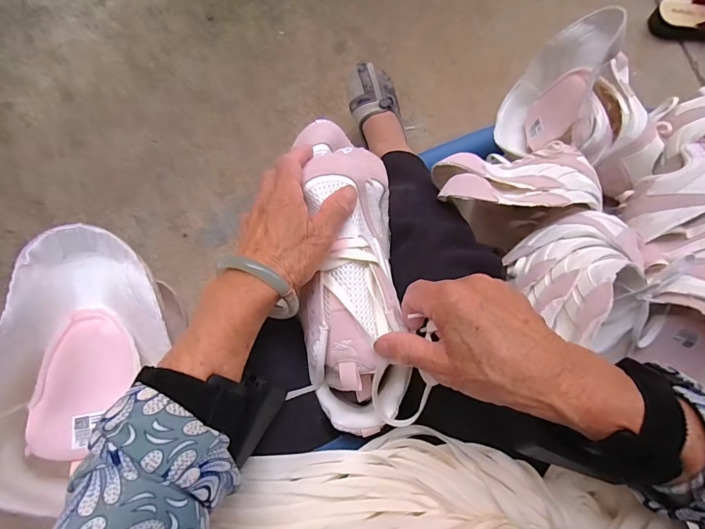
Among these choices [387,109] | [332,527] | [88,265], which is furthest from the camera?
[387,109]

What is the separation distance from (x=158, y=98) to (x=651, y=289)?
2.926 feet

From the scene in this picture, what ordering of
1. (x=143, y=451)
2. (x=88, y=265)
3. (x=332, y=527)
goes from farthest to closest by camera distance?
(x=88, y=265) > (x=332, y=527) > (x=143, y=451)

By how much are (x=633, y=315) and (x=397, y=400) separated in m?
0.32

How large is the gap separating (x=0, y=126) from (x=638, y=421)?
1.09 m

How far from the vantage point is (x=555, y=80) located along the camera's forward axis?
1.854 feet

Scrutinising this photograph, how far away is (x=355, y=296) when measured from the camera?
12.52 inches

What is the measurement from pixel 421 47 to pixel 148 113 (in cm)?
59.0

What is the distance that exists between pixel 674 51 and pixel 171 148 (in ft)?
3.59

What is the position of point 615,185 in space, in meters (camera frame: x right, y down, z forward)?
(0.387, -0.116, 0.588)

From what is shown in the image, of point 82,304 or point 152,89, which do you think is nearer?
point 82,304

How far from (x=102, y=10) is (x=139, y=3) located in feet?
0.26

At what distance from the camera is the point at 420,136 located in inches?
31.44

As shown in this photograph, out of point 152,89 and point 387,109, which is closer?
point 387,109

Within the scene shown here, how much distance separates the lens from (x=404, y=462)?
0.31 m

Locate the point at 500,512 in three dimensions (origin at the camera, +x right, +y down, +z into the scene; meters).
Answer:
(0.101, 0.169, 0.271)

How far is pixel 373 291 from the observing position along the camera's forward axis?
12.62 inches

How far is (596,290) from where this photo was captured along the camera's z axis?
383mm

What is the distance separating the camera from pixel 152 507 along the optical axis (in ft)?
0.63

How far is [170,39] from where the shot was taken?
83.4 centimetres

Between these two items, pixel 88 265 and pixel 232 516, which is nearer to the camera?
pixel 232 516

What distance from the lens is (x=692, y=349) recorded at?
478 millimetres

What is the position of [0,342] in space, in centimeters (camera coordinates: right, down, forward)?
(-24.7, 5.5, 27.6)
